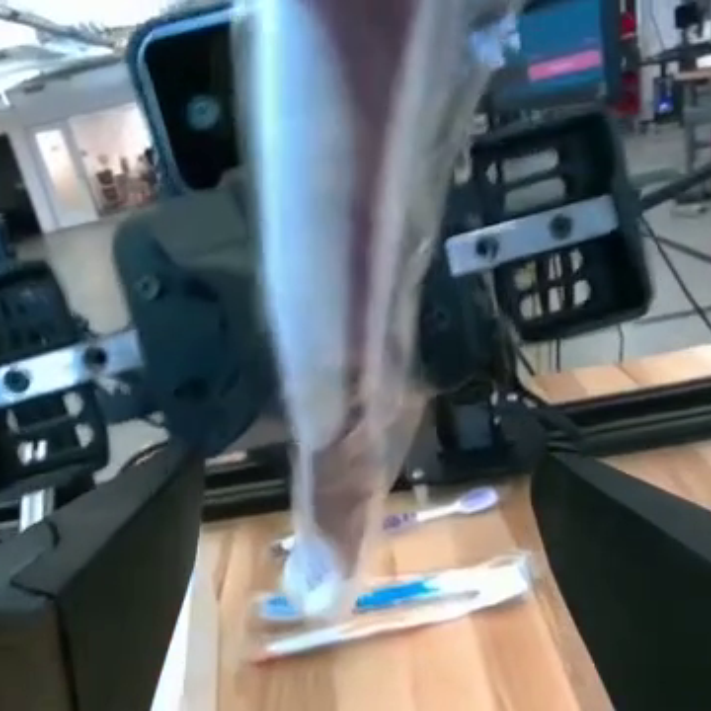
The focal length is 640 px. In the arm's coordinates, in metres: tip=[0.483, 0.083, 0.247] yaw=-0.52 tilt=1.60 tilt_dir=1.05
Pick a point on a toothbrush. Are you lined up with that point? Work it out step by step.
Toothbrush: at (478, 500)
Where the gripper would land, going straight down: below the picture
Error right in the picture ≈ 0.069 m
Error up in the picture ≈ 0.354 m
Picture right, in the arm's axes = (cos(yaw), sin(yaw)) = (cos(-0.52), sin(-0.52)) = (0.868, -0.497)
Picture up, in the arm's axes = (-sin(yaw), cos(yaw)) = (0.497, 0.868)
Move = error right * picture right + error up * picture up = 0.069 * (0.868, -0.497) + 0.354 * (0.497, 0.868) = (0.236, 0.273) m
New position = tip + move = (0.483, 0.083) + (0.236, 0.273) = (0.719, 0.356) m
Length of the move = sqrt(0.236^2 + 0.273^2) = 0.361 m
Lined up (within 0.02 m)? 0.361 >= 0.02, so no
